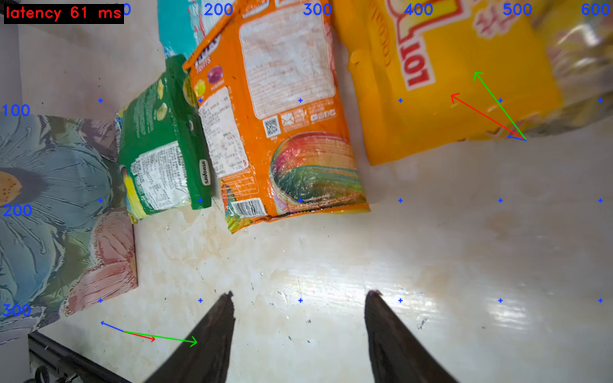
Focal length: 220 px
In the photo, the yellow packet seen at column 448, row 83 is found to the right of the gripper.
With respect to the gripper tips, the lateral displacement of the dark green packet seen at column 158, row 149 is 13 cm left.
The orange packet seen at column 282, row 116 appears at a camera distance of 14 cm.
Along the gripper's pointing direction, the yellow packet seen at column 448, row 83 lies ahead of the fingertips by 3 cm.
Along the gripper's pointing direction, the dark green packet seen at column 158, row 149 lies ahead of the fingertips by 14 cm.
